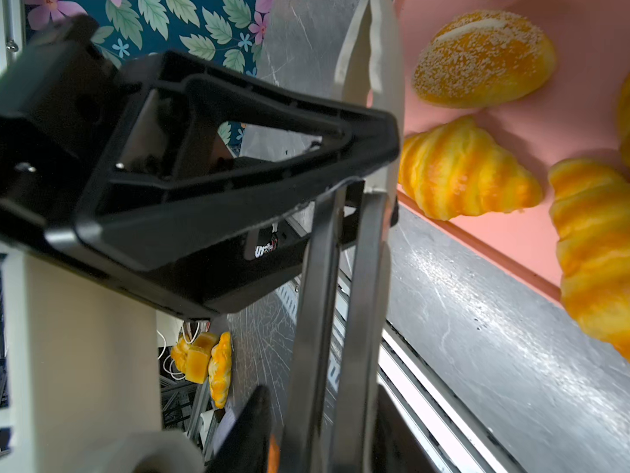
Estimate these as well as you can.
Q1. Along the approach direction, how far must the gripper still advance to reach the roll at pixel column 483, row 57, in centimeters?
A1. Around 18.2 cm to go.

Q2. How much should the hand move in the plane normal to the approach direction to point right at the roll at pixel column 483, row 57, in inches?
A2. It's 4.9 in right and 3.9 in up.

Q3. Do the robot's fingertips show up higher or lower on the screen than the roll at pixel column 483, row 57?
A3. The robot's fingertips are lower in the image.

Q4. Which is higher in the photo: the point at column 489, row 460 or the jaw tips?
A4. In the photo, the jaw tips appear higher than the point at column 489, row 460.

